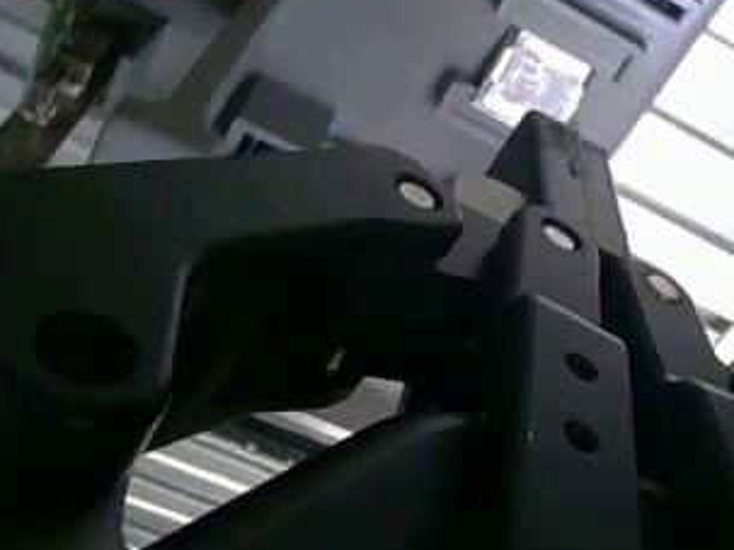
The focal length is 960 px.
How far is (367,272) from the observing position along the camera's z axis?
4.19 inches

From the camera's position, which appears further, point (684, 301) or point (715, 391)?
point (684, 301)

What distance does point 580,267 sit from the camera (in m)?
0.112

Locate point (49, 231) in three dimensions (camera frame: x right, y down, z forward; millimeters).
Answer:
(-26, -4, 83)

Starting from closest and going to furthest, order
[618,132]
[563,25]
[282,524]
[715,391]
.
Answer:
[282,524] < [715,391] < [563,25] < [618,132]

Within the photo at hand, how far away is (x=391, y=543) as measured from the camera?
7.4 cm

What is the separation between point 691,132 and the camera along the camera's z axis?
0.376 meters

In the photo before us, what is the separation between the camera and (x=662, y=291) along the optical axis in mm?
119

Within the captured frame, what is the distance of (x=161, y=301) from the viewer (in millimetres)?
81

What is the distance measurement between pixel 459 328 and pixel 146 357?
1.80 inches

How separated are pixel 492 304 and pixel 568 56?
26.7 cm

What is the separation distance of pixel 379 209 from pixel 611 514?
0.144 feet

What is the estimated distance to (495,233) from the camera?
0.122m

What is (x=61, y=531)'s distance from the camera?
75 mm

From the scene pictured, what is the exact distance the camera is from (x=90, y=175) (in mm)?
92

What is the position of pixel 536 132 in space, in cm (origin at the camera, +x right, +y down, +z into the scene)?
(2.7, -2.3, 15.0)

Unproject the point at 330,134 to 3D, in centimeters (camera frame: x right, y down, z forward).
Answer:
(-1.4, -5.7, 38.8)

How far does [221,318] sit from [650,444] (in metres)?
0.046

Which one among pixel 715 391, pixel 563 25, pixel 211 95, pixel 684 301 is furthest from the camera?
pixel 563 25

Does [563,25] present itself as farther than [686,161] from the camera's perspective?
No

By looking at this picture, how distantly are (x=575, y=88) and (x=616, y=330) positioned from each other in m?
0.260
